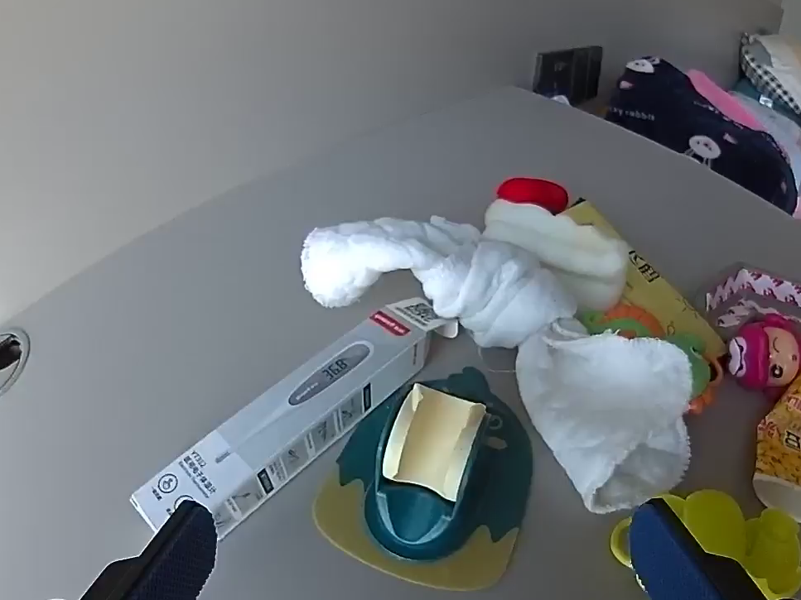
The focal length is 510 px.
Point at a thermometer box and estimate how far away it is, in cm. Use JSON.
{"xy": [241, 463], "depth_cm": 17.6}
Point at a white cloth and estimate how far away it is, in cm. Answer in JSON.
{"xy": [605, 400], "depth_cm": 20.1}
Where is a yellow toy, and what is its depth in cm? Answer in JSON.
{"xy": [765, 545], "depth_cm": 16.3}
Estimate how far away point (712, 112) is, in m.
0.56
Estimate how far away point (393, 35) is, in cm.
36.3
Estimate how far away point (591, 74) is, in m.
0.61
